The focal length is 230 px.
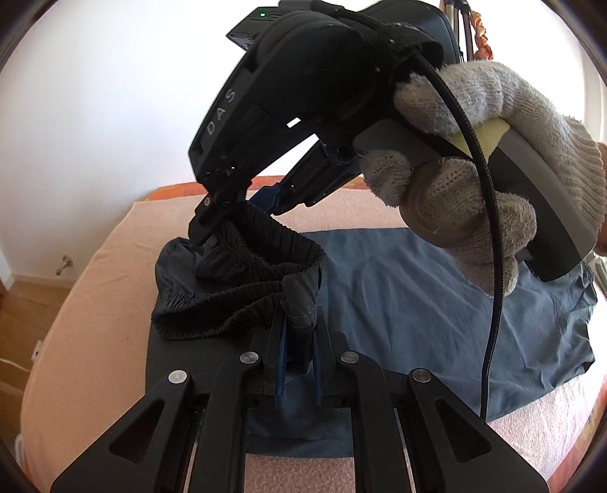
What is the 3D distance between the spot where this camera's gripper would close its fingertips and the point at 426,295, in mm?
133

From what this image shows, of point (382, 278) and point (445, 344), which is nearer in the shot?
point (445, 344)

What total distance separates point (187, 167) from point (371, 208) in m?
0.36

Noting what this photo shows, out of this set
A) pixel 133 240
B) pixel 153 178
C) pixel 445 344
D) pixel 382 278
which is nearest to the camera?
pixel 445 344

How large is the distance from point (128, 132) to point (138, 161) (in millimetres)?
71

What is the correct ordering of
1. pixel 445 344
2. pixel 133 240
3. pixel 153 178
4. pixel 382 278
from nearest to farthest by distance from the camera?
pixel 445 344 < pixel 382 278 < pixel 133 240 < pixel 153 178

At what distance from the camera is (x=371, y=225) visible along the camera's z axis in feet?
0.97

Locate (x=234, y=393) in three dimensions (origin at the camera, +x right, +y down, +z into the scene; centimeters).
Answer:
(-1.9, 4.2, 5.9)

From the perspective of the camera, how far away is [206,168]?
0.10 meters

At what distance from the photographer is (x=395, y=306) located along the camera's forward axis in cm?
18.1

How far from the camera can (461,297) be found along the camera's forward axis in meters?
0.19

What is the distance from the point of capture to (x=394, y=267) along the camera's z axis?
0.22 metres

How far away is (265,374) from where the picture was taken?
7.1 cm

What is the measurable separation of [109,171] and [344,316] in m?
0.55

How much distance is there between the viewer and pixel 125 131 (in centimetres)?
32.7

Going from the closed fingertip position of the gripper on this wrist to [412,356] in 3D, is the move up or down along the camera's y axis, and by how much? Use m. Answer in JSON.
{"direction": "down", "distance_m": 0.040}

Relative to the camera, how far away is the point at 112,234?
0.865ft

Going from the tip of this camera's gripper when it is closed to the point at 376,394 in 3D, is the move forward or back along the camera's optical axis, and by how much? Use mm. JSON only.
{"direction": "back", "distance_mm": 73}

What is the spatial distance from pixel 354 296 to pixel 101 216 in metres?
0.61

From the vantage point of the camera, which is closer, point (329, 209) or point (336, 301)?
point (336, 301)

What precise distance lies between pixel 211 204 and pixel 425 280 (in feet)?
0.66

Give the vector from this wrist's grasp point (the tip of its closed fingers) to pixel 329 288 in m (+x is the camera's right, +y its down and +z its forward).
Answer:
(0.026, -0.005, 0.066)

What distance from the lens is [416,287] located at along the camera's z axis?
19.9 centimetres

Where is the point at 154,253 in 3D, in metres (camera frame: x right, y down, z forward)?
(-0.171, 0.001, 0.240)

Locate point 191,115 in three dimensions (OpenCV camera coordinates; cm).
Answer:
(-20.0, -25.4, 34.5)

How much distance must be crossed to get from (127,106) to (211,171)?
42.4 cm
